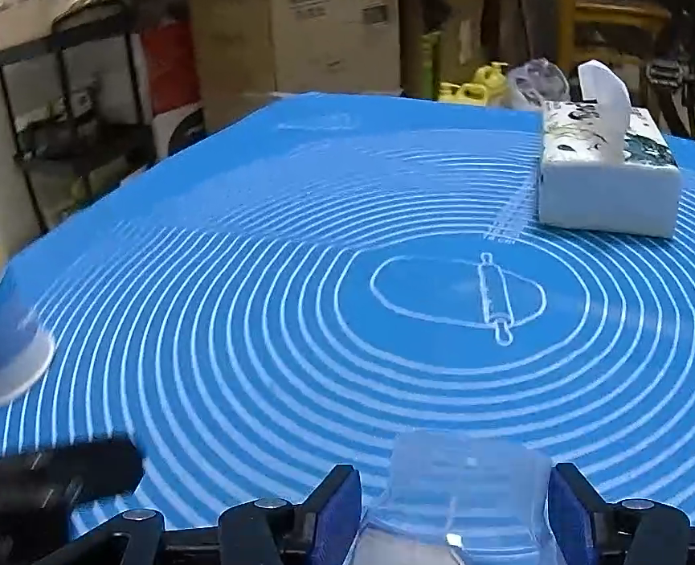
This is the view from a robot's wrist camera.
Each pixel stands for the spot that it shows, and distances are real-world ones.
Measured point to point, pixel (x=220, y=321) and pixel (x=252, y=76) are 88.9 centimetres apart.
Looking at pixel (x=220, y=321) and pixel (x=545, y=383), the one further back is pixel (x=220, y=321).
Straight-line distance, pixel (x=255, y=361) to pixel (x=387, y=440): 8.6 centimetres.
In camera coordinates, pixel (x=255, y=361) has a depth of 29.2 centimetres.
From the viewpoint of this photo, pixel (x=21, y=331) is 28.8 centimetres away.
